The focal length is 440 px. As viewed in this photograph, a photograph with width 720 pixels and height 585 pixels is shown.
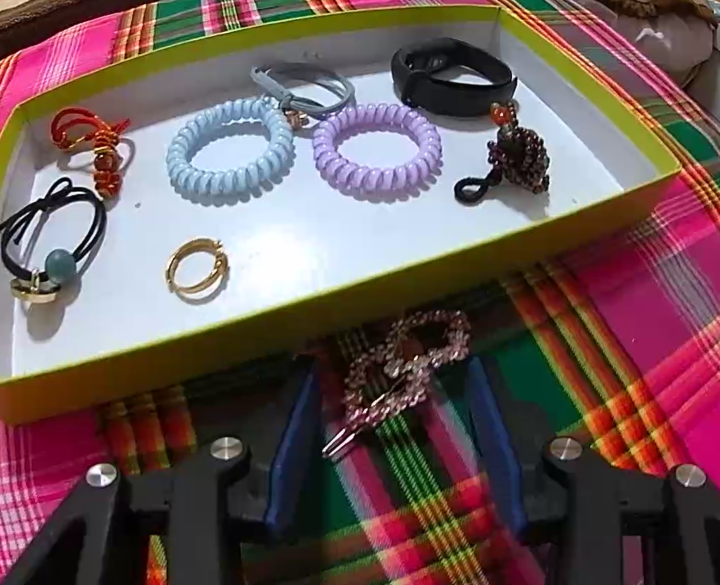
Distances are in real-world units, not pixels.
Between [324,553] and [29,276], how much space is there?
133 mm

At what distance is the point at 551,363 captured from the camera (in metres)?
0.134

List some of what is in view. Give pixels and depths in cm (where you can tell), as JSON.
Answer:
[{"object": "gold ring", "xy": [196, 266]}, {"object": "black band", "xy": [453, 79]}, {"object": "purple coil tie", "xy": [376, 150]}, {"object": "pinkish beaded bracelet", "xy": [407, 368]}, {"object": "blue coil tie", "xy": [231, 157]}, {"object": "yellow-green box", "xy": [189, 368], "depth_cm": 11.8}]

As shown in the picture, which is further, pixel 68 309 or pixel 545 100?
pixel 545 100

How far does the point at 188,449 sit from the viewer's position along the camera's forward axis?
0.379 feet

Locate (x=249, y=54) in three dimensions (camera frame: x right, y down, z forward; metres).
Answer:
(-0.057, -0.116, 0.188)

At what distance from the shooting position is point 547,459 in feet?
0.244

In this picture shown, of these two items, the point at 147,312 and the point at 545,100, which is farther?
the point at 545,100

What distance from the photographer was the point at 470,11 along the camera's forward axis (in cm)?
20.7

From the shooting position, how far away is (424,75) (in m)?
0.179

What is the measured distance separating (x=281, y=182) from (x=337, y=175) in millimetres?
22

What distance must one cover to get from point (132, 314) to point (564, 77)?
225 mm

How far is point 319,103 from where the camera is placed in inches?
7.09

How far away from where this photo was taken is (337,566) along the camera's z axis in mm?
102

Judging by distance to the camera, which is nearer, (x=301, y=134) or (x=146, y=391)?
(x=146, y=391)

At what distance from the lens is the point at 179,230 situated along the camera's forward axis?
0.500ft

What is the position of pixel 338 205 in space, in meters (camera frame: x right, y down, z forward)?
(-0.008, -0.033, 0.161)

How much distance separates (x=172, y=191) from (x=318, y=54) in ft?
0.346
